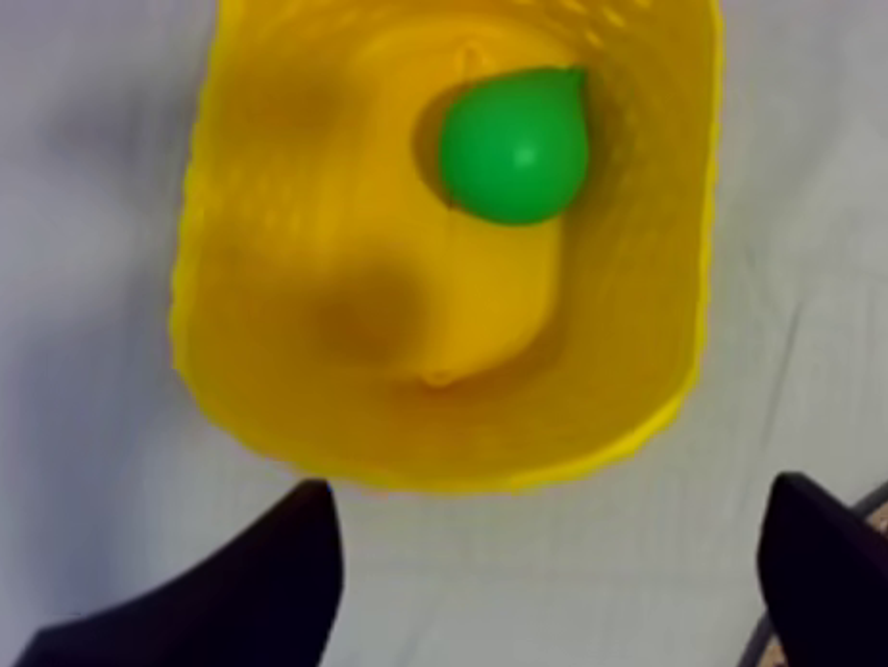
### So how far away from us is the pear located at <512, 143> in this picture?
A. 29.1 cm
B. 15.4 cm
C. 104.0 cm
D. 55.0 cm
A

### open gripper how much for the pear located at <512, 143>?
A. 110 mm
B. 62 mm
B

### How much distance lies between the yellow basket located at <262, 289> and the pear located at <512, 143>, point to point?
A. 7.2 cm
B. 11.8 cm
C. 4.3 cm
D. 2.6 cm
B

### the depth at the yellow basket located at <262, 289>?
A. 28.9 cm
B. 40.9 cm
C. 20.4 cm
A

